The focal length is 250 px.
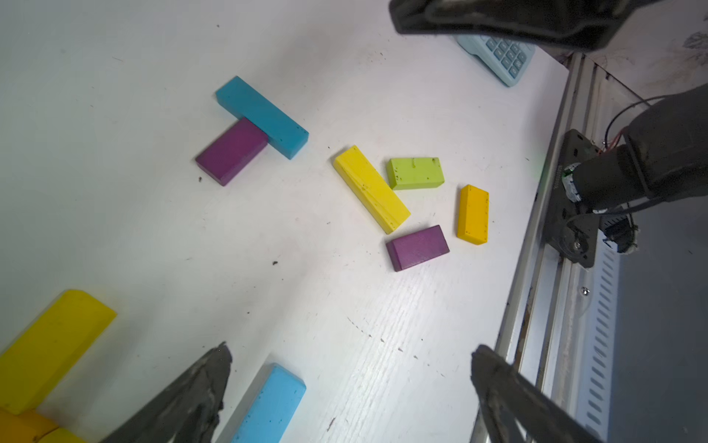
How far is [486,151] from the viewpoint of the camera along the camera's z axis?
330mm

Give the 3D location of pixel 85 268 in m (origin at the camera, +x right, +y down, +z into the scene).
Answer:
(-0.194, 0.034, 0.182)

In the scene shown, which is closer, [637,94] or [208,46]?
[208,46]

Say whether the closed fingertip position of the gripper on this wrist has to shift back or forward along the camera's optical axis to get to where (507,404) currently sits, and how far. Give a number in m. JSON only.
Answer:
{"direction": "back", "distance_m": 0.021}

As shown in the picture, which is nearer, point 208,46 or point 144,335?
point 144,335

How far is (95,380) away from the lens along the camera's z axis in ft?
0.541

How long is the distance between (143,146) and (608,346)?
521mm

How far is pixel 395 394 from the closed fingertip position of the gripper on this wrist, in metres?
0.152

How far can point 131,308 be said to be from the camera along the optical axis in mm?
181

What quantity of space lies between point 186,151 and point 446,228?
0.269 m

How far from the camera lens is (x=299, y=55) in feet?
0.964

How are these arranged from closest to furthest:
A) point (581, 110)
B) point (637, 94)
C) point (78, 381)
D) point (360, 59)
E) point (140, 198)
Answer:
1. point (78, 381)
2. point (140, 198)
3. point (360, 59)
4. point (581, 110)
5. point (637, 94)

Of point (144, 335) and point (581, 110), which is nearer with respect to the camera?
point (144, 335)

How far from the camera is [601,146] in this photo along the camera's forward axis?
39.8cm

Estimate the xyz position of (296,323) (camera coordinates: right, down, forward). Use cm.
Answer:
(-4.5, 8.3, 20.8)

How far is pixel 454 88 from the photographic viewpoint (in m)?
0.349

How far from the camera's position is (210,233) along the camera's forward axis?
0.211m

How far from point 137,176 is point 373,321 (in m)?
0.235

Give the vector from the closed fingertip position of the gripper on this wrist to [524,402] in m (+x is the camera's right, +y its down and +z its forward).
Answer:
(0.047, -0.004, -0.028)

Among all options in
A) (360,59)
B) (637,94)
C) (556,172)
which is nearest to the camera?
(360,59)

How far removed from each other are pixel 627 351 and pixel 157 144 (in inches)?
21.35

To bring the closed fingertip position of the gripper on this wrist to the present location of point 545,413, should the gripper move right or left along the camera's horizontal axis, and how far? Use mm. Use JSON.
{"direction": "right", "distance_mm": 49}

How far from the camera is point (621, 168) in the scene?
11.12 inches

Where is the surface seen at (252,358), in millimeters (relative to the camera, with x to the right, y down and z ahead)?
(-76, 102, 192)

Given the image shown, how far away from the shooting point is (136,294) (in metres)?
0.185

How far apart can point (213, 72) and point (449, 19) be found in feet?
0.832

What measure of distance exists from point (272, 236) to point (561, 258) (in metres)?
0.345
